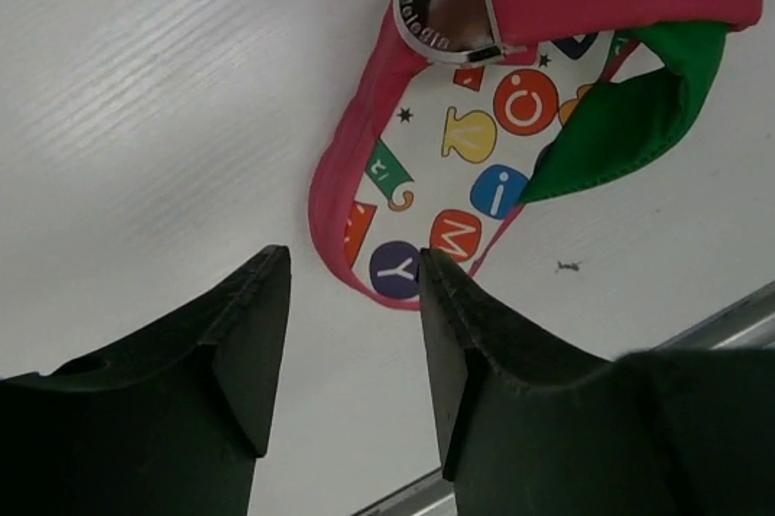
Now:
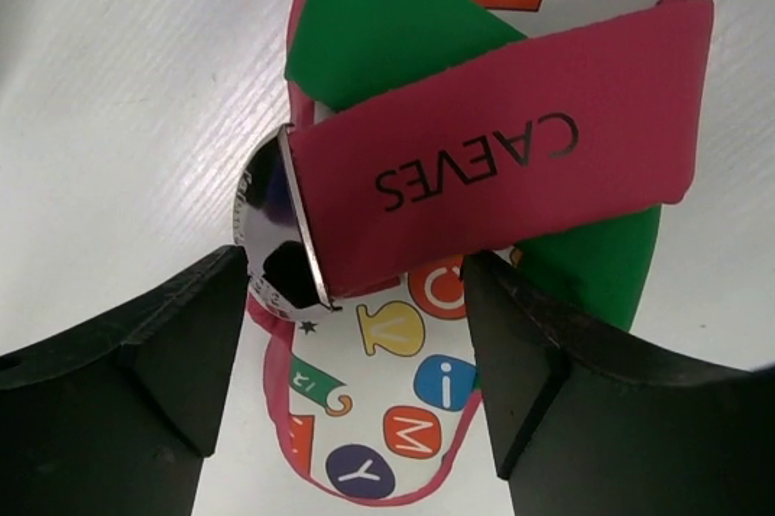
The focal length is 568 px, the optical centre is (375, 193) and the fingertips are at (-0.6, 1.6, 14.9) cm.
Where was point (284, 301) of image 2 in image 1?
[443, 44]
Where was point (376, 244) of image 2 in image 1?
[549, 9]
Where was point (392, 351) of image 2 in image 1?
[463, 156]
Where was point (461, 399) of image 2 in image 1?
[506, 209]
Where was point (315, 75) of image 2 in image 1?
out of view
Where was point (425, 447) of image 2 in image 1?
[462, 251]
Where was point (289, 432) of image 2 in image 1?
[348, 220]
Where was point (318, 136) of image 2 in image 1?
out of view
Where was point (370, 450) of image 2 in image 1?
[414, 248]
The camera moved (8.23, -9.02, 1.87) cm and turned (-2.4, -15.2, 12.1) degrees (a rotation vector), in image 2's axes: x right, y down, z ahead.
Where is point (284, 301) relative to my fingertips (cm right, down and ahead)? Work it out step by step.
In image 1: (443, 44)
Lens distortion: small
Corrected for the turn = (443, 44) rotated by (2.4, 15.2, -12.1) degrees = (566, -21)
Disparity in y = -21 - 301 = -322 px
Pixels from centre = -21 - 193 = -214 px
Depth = (focal length × move down - pixels from centre × move ahead) / disparity = (568 × (-9.02) - (-214) × 1.87) / (-322) = (-5123.36 - (-400.18)) / (-322) = -4723.18 / (-322) = 14.7 cm
Right of the camera = (x - centre x) × depth / focal length = (284 - 375) × 14.7 / 568 = -2.4 cm
Down from the camera = (y - centre y) × depth / focal length = (301 - 193) × 14.7 / 568 = 2.8 cm
Offset = (right, down, depth) - fingertips = (-2.4, 2.8, 14.7) - (-0.6, 1.6, 14.9) = (-1.8, 1.2, -0.2) cm
Would closing now pinch that exact spot? yes
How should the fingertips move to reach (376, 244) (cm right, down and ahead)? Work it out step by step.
In image 1: (549, 9)
Lens distortion: small
Corrected for the turn = (549, 9) rotated by (2.4, 15.2, -12.1) degrees = (682, -96)
Disparity in y = -96 - 244 = -340 px
Pixels from centre = -96 - 193 = -289 px
Depth = (focal length × move down - pixels from centre × move ahead) / disparity = (568 × (-9.02) - (-289) × 1.87) / (-340) = (-5123.36 - (-540.43)) / (-340) = -4582.93 / (-340) = 13.5 cm
Right of the camera = (x - centre x) × depth / focal length = (376 - 375) × 13.5 / 568 = 0.0 cm
Down from the camera = (y - centre y) × depth / focal length = (244 - 193) × 13.5 / 568 = 1.2 cm
Offset = (right, down, depth) - fingertips = (0.0, 1.2, 13.5) - (-0.6, 1.6, 14.9) = (0.6, -0.4, -1.4) cm
Would closing now pinch that exact spot? maybe
